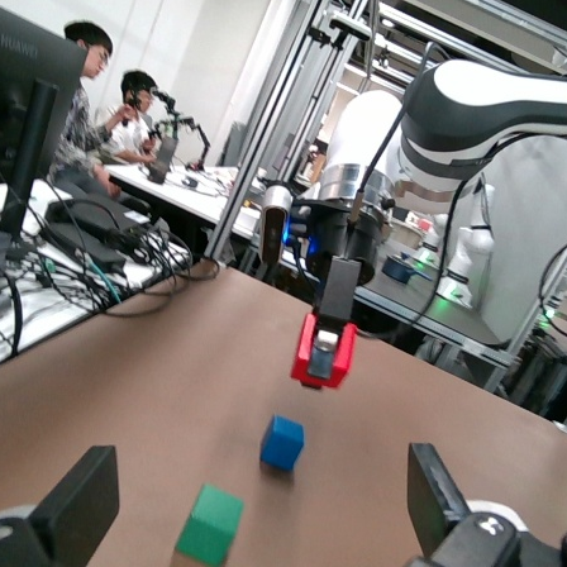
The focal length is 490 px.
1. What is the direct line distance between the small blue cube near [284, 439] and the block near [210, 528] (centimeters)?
20.3 centimeters
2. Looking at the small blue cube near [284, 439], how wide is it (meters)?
0.055 meters
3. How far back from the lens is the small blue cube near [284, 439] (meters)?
0.681 meters
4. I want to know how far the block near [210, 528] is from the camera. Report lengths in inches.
19.4 inches
